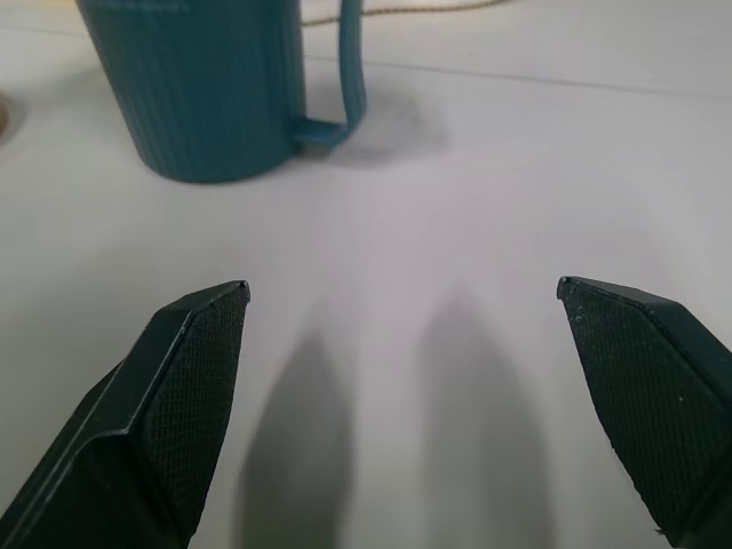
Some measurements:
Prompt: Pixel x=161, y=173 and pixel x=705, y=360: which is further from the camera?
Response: Pixel x=161, y=173

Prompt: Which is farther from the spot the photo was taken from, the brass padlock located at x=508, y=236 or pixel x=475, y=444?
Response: I can't answer that: there isn't a brass padlock in the photo.

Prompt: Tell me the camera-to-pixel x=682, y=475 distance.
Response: Approx. 63 mm

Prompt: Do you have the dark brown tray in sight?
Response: No

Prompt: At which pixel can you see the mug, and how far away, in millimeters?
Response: x=205, y=92, 156 mm

